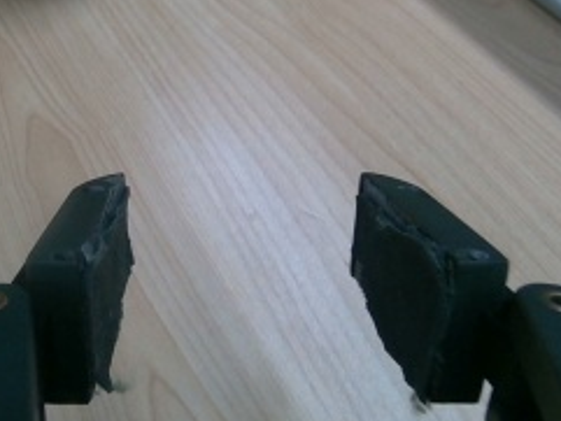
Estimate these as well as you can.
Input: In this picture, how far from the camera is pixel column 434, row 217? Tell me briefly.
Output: Close to 8.9 centimetres.
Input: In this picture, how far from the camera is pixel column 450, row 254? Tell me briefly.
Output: Close to 7.8 centimetres.
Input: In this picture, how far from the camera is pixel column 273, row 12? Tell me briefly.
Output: Close to 24.9 centimetres.
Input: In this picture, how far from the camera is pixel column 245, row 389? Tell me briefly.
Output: Close to 17.2 centimetres.
